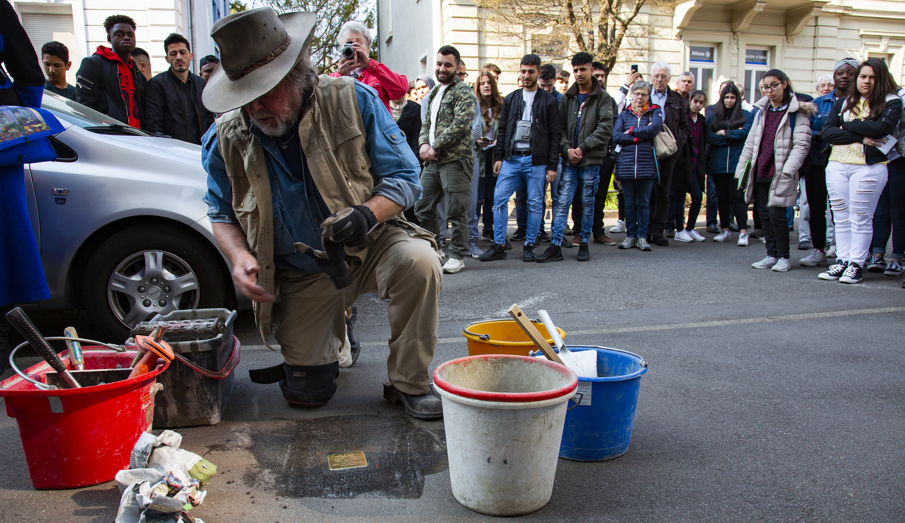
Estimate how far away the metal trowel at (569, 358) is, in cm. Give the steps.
Edge pixels: (537, 313), (596, 360)
Physical size across the view: about 32.2 cm
Size in the image = sqrt((596 - 537)^2 + (360 - 313)^2) = 75 px
Focal length: about 610 px
Depth = focal length * physical size / size in the image = 610 * 32.2 / 75 = 261.9 cm
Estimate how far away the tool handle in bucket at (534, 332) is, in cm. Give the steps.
Edge pixels: (512, 305), (559, 363)
Physical size across the view: about 30.4 cm
Size in the image = sqrt((559 - 512)^2 + (363 - 305)^2) = 75 px
Depth = focal length * physical size / size in the image = 610 * 30.4 / 75 = 247.3 cm
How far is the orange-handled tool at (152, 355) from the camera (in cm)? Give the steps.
Edge pixels: (128, 377), (170, 346)
Physical size across the view: about 20.9 cm
Size in the image = sqrt((170 - 128)^2 + (377 - 346)^2) = 52 px
Depth = focal length * physical size / size in the image = 610 * 20.9 / 52 = 245.2 cm
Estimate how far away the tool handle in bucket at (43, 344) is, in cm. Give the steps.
Edge pixels: (10, 310), (79, 387)
Physical size across the view: about 37.8 cm
Size in the image = sqrt((79 - 10)^2 + (387 - 310)^2) = 103 px
Depth = focal length * physical size / size in the image = 610 * 37.8 / 103 = 223.9 cm
